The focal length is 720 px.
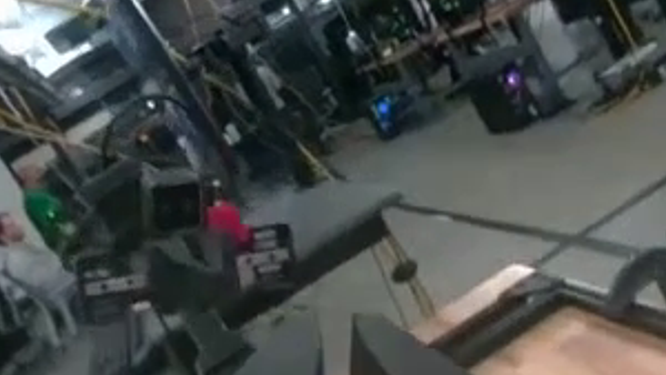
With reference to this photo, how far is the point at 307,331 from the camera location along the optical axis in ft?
0.315

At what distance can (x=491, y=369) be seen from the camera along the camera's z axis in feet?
2.608

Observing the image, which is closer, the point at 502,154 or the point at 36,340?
the point at 502,154

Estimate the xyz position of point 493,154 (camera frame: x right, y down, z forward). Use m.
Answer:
(1.078, -0.219, 5.036)

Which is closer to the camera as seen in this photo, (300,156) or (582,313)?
(582,313)

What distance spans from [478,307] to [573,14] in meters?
4.726

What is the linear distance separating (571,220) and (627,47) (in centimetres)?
214.2

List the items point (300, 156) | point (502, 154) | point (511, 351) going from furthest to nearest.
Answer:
point (502, 154) → point (300, 156) → point (511, 351)

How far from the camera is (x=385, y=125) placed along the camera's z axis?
6131 millimetres

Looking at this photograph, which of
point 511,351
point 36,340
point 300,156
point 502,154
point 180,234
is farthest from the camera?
point 36,340

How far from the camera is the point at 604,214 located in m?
3.245

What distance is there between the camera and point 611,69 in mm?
4846

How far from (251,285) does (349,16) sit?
5.473m

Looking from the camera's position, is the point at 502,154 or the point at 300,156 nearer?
the point at 300,156

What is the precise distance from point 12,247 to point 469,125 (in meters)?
3.708

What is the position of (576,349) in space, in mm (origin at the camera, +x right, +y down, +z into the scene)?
(246, 167, 752)

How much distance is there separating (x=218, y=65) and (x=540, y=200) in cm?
271.2

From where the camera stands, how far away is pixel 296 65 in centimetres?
597.2

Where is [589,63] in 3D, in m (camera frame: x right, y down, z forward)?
(1.761, -0.855, 5.205)

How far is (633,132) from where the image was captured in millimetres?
4029

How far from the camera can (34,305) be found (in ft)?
17.645

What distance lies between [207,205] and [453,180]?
4453mm

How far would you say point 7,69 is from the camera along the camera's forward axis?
467.2cm
